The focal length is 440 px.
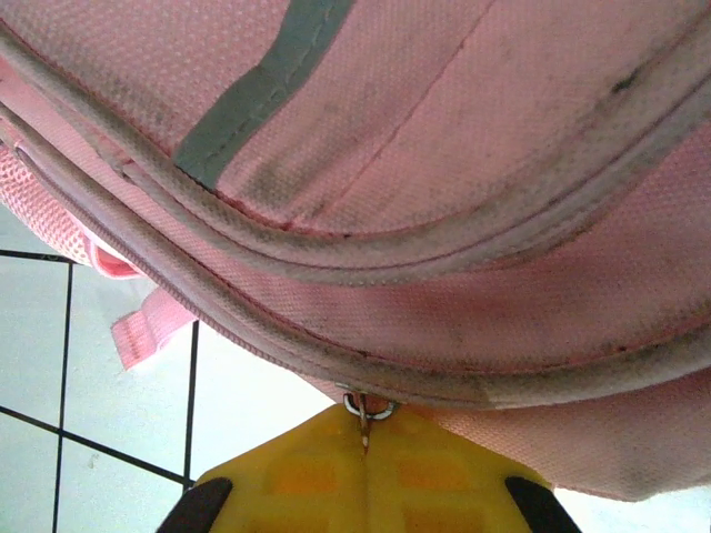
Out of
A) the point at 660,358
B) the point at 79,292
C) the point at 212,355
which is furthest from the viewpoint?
the point at 79,292

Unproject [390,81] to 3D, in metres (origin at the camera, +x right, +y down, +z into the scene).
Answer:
(0.007, -0.037, 0.085)

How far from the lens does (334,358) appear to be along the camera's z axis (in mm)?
87

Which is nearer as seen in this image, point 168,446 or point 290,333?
point 290,333

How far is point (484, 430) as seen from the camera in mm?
88

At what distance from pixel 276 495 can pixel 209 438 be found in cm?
15.9

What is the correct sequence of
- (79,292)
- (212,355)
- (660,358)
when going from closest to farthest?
(660,358) < (212,355) < (79,292)

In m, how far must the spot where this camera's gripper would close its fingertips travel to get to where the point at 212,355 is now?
0.128

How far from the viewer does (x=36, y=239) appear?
0.265 meters

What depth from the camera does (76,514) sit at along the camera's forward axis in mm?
244

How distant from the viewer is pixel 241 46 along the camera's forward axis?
89mm

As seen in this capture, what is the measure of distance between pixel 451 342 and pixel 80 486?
257 mm

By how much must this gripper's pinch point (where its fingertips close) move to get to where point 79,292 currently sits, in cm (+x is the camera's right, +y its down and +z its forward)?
(-15.7, -2.2, 15.2)

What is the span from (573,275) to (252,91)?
0.072 m

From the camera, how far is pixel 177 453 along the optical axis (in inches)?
8.28

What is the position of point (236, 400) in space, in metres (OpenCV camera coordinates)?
(-0.053, 0.058, 0.195)

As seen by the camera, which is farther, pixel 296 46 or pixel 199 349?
pixel 199 349

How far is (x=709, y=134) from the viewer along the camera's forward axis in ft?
0.215

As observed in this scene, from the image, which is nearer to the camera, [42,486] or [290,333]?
[290,333]

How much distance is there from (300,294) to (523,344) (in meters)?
0.044

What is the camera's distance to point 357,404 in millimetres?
87

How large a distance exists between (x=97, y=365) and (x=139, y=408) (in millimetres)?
39

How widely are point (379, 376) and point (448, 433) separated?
0.017 m

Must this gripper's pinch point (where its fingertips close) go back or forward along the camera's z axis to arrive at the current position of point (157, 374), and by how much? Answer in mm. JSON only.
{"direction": "forward", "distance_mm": 124}

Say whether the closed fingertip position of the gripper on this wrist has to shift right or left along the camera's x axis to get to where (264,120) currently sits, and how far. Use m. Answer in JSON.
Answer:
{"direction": "left", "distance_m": 0.020}

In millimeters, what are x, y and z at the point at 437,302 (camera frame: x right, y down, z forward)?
(16, 6, 85)

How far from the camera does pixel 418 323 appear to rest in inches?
3.39
